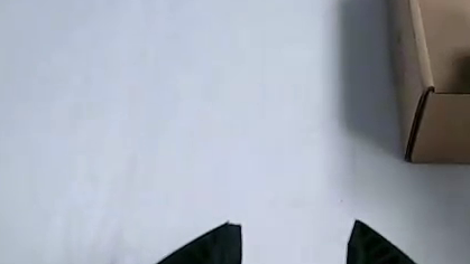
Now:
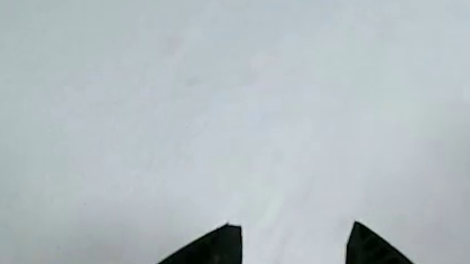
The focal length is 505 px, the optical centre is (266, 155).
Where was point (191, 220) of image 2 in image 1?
[21, 247]
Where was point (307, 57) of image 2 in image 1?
[108, 41]
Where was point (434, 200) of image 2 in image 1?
[259, 135]
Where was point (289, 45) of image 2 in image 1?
[87, 35]
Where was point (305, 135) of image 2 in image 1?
[122, 119]
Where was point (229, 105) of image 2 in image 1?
[37, 118]
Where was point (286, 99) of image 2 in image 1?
[95, 90]
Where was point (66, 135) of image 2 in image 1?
out of view
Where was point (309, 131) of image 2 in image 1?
[124, 114]
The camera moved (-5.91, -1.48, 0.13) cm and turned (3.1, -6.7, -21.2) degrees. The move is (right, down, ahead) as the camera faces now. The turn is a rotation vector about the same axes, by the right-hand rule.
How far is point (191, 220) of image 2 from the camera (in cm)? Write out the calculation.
Same point in image 1: (21, 247)
Lens distortion: small
With the camera's turn undone = (21, 247) rotated by (-3.1, 6.7, 21.2) degrees = (67, 189)
Shift in x = 67 - 191 = -124 px
Pixels from centre = 67 - 266 = -199 px
Depth = (focal length * move right - pixels from centre * move ahead) / shift = (505 * (-5.91) - (-199) * 0.13) / (-124) = (-2984.55 - (-25.87)) / (-124) = -2958.68 / (-124) = 23.9 cm
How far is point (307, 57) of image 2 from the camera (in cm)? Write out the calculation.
Same point in image 1: (108, 41)
Lens distortion: small
With the camera's turn undone = (108, 41) rotated by (-3.1, 6.7, 21.2) degrees = (216, 34)
Shift in x = 216 - 307 = -91 px
Pixels from centre = 216 - 266 = -50 px
Depth = (focal length * move right - pixels from centre * move ahead) / shift = (505 * (-5.91) - (-50) * 0.13) / (-91) = (-2984.55 - (-6.5)) / (-91) = -2978.05 / (-91) = 32.7 cm
